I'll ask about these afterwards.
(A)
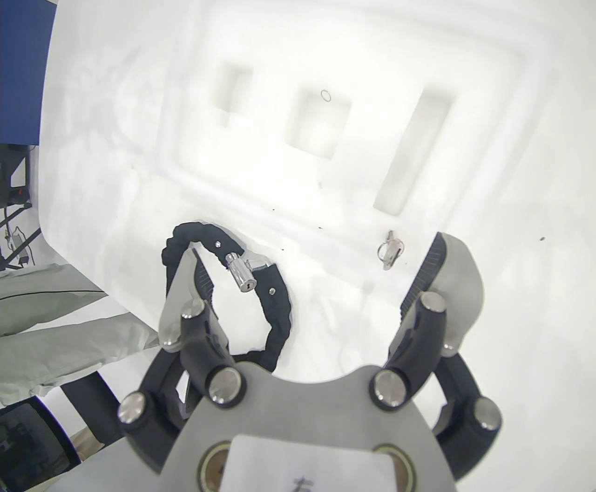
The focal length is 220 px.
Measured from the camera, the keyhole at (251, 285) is 229 mm away.
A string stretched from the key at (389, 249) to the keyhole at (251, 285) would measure 138 mm.
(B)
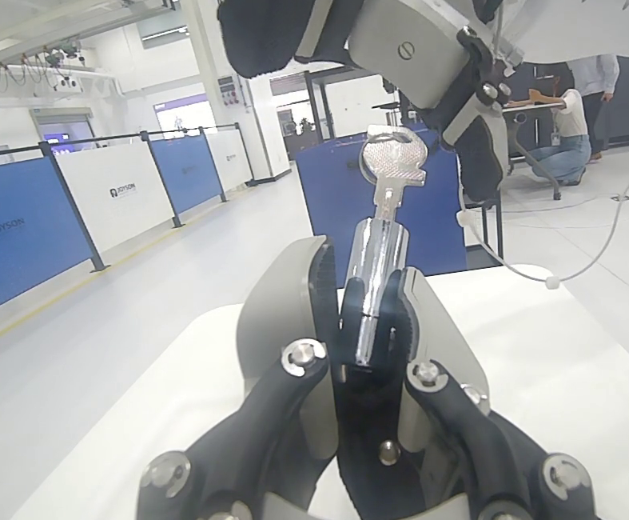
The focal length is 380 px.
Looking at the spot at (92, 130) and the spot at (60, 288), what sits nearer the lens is the spot at (60, 288).
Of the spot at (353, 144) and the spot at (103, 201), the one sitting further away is the spot at (103, 201).
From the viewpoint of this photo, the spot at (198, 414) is 389 mm away.
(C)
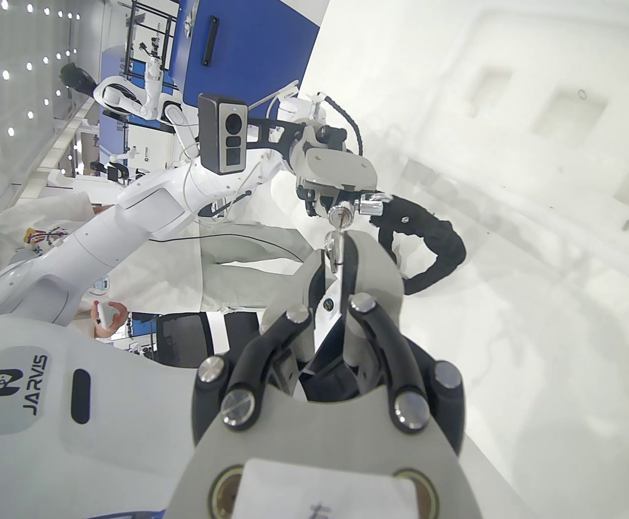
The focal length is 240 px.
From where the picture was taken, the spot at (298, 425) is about 54 mm away.
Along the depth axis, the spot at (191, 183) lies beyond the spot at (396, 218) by 190 mm.
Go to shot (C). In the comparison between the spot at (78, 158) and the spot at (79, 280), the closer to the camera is the spot at (79, 280).
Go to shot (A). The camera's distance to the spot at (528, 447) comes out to 195 mm.
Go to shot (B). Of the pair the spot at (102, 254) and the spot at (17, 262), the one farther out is the spot at (102, 254).
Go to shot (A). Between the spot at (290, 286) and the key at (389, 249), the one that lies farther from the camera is the spot at (290, 286).
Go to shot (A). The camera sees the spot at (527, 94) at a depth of 141 mm.
